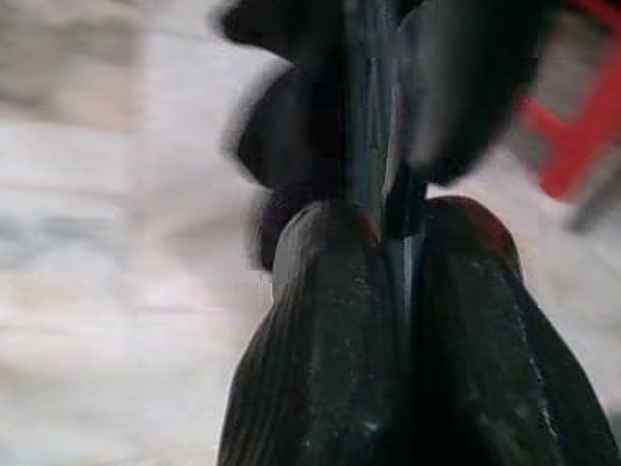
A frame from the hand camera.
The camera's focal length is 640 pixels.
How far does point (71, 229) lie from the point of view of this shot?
0.923 m.
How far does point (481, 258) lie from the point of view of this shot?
0.071 m.
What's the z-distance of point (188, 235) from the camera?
0.936 m.
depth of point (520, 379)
0.059 m.
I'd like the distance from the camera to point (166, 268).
0.914 m.
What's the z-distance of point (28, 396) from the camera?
0.843 m.
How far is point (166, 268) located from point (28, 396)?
0.233 m.
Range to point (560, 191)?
1.034 m.
